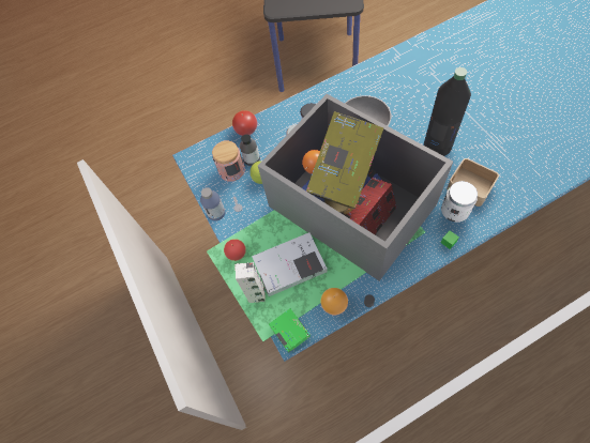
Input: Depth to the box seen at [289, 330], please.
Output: 1.19 metres
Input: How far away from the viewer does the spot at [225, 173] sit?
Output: 1.41 metres
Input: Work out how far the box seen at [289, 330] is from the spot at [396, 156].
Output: 0.56 metres
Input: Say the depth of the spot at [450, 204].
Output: 1.26 metres
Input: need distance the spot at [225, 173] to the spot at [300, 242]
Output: 0.33 metres
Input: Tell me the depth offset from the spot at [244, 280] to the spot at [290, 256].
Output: 0.18 metres
